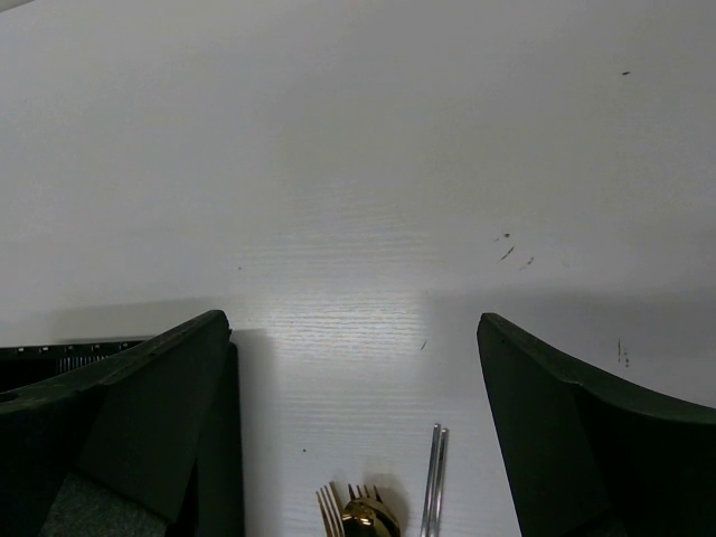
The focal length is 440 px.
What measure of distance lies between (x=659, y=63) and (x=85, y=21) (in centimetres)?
49.7

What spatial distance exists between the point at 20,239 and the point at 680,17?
1.871 feet

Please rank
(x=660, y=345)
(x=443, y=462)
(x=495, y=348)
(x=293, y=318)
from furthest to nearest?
(x=293, y=318) > (x=443, y=462) > (x=660, y=345) > (x=495, y=348)

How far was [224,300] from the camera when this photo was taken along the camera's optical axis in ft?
1.136

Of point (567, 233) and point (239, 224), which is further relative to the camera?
point (239, 224)

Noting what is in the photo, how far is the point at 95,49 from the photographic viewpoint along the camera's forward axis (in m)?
0.418

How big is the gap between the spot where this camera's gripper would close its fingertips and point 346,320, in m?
0.165

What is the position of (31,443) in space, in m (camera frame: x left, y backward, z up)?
(0.050, -0.064, -0.026)

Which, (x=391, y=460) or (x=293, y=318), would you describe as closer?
(x=391, y=460)

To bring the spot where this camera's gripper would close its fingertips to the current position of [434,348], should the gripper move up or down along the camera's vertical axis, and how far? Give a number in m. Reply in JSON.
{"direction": "down", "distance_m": 0.036}

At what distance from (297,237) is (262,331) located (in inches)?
2.99

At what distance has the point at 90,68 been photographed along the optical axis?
0.418 metres

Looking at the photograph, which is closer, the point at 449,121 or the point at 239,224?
the point at 449,121

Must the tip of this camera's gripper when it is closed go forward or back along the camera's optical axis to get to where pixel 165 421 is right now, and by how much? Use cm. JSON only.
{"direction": "back", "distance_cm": 4.4}

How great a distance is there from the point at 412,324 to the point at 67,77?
416mm

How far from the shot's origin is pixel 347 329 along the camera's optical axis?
31.2cm

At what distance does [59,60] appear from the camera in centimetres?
43.3

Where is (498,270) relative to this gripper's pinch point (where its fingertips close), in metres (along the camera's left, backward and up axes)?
(-0.090, -0.133, 0.016)

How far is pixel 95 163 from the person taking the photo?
0.405 metres

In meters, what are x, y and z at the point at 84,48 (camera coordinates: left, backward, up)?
(0.277, -0.424, 0.211)

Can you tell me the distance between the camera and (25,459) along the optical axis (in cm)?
6.3

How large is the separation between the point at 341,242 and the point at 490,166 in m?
0.115

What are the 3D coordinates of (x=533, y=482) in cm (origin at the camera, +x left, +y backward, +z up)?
(-3.8, -10.0, -5.0)

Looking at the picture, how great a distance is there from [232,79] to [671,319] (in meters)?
0.360

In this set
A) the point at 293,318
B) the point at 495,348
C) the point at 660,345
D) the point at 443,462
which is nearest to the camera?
the point at 495,348

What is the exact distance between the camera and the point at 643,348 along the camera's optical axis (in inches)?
9.95

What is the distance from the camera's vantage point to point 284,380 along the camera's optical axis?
323 mm
